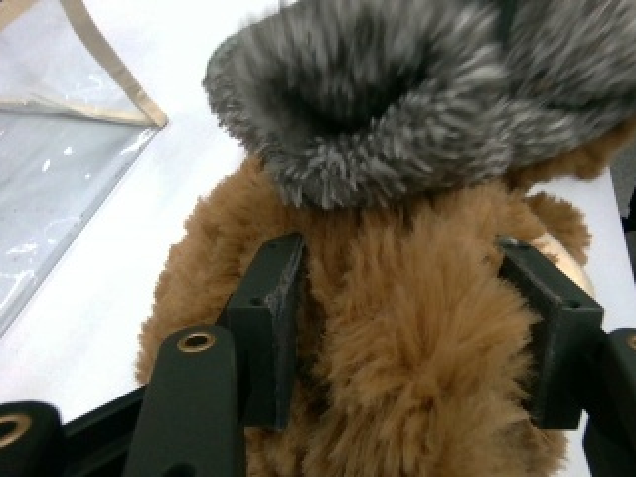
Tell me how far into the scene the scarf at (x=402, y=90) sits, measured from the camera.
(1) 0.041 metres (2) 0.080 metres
2
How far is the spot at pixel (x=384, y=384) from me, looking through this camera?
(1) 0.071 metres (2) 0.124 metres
1
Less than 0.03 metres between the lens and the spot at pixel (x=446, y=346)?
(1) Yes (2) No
2
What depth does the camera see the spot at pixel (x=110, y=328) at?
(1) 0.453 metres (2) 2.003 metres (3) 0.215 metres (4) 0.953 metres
3
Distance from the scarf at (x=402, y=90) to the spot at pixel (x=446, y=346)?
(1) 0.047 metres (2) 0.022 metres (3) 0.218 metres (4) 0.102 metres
1
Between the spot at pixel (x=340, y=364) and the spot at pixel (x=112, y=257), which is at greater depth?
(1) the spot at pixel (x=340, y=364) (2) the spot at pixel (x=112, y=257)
2
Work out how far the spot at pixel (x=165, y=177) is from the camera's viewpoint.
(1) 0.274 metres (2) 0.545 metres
1
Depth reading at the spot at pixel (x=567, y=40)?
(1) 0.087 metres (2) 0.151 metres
1
